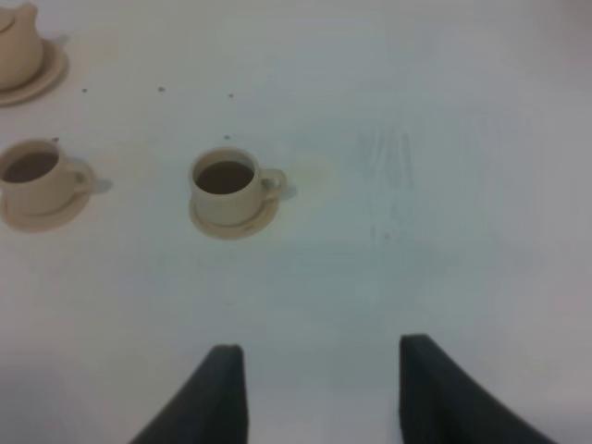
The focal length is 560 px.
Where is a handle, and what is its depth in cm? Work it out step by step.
Position in the image: (268, 175)
Endpoints: (274, 169), (274, 198)
Span in pixels = 198 - 169 = 29 px
Actual span ≈ 2.5 cm
Distance = focal length · actual span / span in pixels = 560 · 2.5 / 29 = 48.3 cm
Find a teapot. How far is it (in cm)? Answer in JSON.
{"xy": [21, 45], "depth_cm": 55.5}
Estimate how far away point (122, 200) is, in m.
0.491
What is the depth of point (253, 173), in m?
0.449
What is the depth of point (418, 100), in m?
0.554
